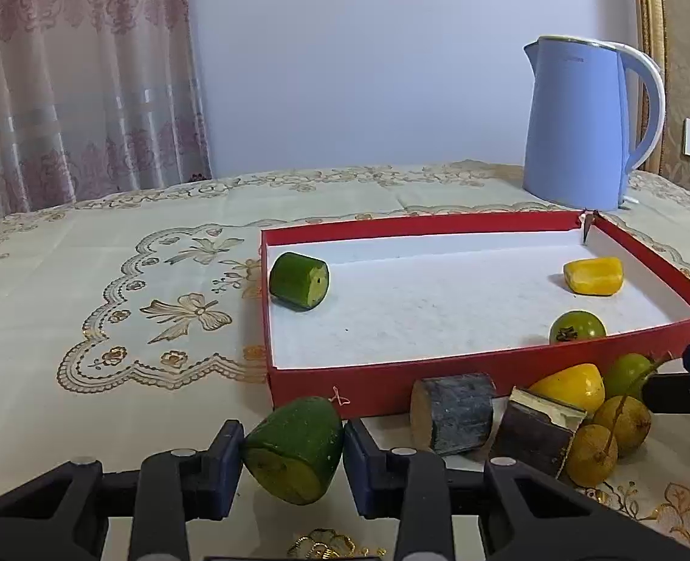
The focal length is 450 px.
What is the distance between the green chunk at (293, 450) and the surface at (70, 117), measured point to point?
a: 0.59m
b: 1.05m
b

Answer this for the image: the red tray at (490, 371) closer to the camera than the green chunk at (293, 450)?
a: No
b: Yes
a

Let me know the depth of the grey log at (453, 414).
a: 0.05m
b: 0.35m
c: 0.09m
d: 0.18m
d

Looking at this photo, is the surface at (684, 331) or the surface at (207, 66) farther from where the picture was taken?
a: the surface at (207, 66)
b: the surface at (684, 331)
a

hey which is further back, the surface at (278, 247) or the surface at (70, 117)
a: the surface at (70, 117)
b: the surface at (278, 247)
a

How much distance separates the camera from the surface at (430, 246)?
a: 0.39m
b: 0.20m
a

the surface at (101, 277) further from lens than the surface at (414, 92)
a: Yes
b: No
b

